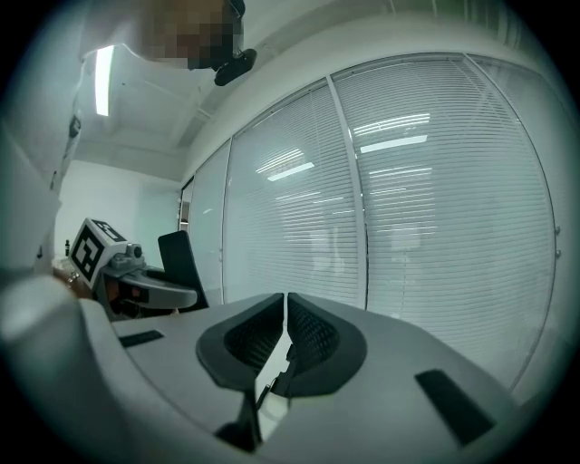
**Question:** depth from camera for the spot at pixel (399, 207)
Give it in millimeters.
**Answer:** Somewhere near 460 millimetres.

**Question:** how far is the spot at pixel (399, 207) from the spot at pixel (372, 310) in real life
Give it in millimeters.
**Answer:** It comes to 445 millimetres.

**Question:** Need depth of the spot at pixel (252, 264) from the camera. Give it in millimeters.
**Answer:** It's about 909 millimetres away.

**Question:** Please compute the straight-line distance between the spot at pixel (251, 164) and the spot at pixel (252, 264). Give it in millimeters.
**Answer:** It's about 762 millimetres.

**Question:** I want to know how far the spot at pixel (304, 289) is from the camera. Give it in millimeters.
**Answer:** Looks like 684 millimetres.

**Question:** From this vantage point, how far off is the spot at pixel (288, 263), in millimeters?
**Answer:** The spot at pixel (288, 263) sits about 749 millimetres away.

